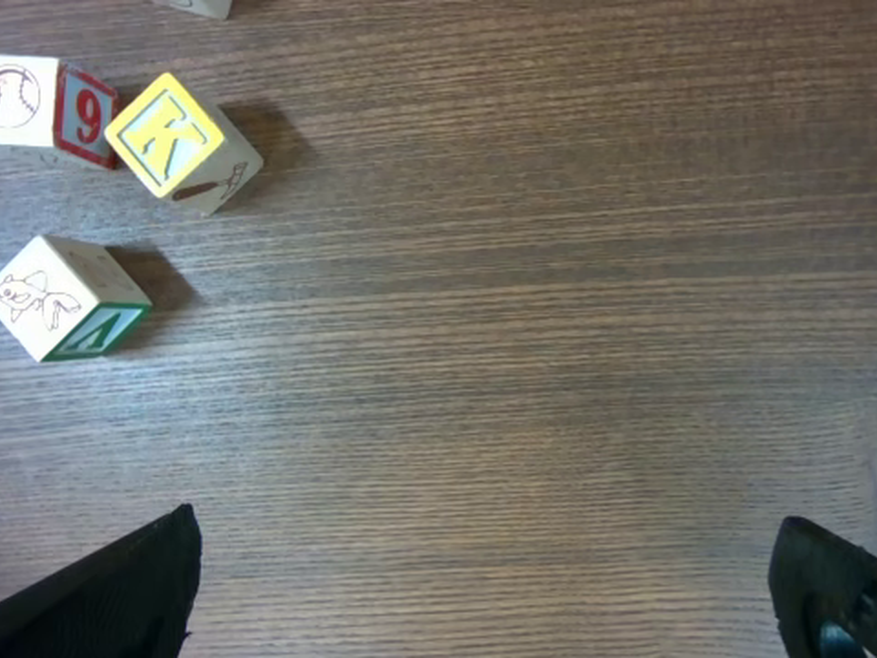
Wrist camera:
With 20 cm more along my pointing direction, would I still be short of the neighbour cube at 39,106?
Nope
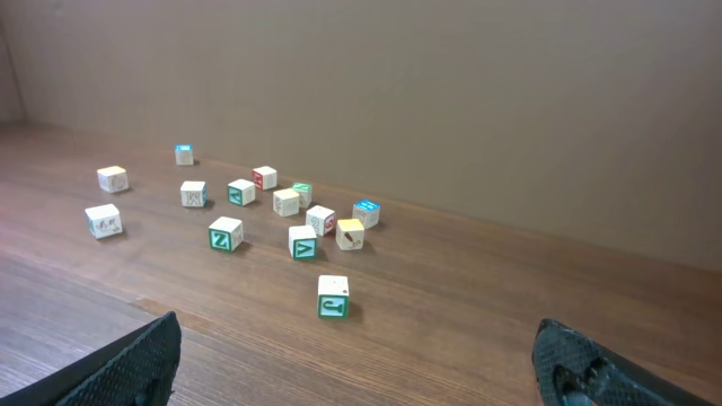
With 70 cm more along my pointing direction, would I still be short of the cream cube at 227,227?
Nope
